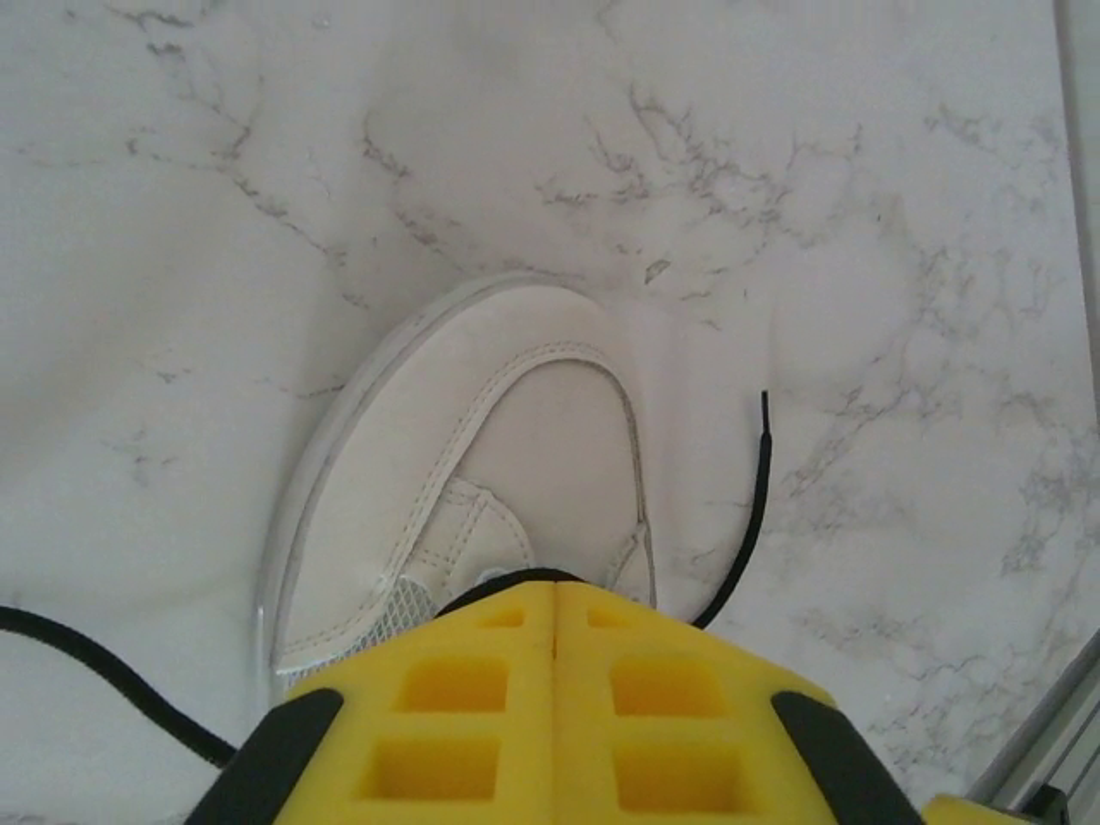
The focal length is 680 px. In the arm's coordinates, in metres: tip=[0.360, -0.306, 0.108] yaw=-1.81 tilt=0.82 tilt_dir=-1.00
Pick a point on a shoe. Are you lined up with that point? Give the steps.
Shoe: pixel (475, 456)
Spot straight below the gripper: (418, 568)
Gap right in the picture ≈ 0.014 m
Gap up in the picture ≈ 0.022 m
Picture right, in the arm's axes = (cos(yaw), sin(yaw)) = (cos(-1.81), sin(-1.81)) = (-0.237, -0.972)
Picture up, in the arm's axes = (-sin(yaw), cos(yaw)) = (0.972, -0.237)
Move = gap right · picture right + gap up · picture up = 0.014 · (-0.237, -0.972) + 0.022 · (0.972, -0.237) = (0.018, -0.019) m
New position = tip + move = (0.360, -0.306) + (0.018, -0.019) = (0.378, -0.325) m
Length of the move = √(0.018² + (-0.019)²) = 0.026 m
Lined up (within 0.02 m)? 0.026 ≥ 0.02, so no
